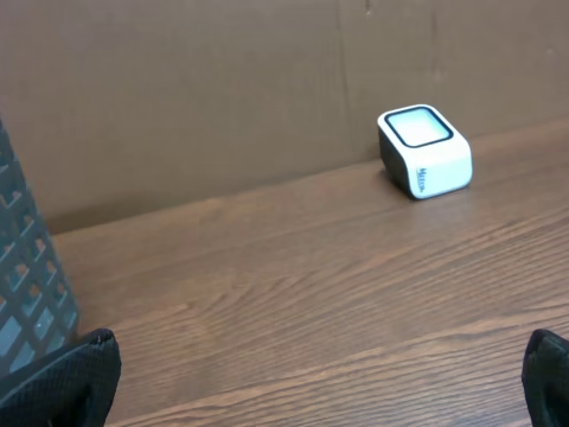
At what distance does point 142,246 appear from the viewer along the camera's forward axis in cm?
54.1

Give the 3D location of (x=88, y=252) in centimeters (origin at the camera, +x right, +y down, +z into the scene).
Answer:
(-27.3, 5.4, 55.8)

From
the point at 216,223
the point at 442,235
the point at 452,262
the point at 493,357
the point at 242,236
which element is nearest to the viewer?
the point at 493,357

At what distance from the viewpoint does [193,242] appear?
1.699ft

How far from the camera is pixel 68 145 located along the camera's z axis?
60.1cm

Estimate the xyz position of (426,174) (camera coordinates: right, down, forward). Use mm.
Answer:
(179, -49, 475)

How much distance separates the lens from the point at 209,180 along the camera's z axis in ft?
2.110

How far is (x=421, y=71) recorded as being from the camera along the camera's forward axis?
588 mm

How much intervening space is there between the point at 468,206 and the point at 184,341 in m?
0.352

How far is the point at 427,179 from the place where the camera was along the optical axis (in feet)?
1.570

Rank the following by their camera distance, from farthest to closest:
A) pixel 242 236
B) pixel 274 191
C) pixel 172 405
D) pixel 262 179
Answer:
pixel 262 179 → pixel 274 191 → pixel 242 236 → pixel 172 405

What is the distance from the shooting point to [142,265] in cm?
49.6

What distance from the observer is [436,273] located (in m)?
0.363

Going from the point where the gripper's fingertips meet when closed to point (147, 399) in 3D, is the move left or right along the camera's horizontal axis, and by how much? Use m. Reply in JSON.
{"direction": "left", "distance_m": 0.114}

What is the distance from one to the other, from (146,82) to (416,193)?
1.350ft

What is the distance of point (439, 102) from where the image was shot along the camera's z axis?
2.008ft

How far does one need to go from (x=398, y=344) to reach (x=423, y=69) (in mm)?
455

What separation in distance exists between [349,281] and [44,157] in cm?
50.6

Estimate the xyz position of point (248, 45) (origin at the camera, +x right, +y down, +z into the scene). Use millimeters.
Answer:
(-51, -240, 556)

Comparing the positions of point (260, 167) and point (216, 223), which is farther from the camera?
point (260, 167)

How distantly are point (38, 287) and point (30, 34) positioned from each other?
15.81 inches

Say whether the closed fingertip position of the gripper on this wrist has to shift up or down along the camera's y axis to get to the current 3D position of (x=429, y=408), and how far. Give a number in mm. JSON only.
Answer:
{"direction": "down", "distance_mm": 97}

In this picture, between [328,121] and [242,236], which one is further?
[328,121]

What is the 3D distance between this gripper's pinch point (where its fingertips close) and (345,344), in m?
0.235

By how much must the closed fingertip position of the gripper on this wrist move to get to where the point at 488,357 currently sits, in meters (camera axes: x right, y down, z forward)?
(0.144, 0.072, 0.176)

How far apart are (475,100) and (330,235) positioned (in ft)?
1.217

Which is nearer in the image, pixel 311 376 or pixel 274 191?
pixel 311 376
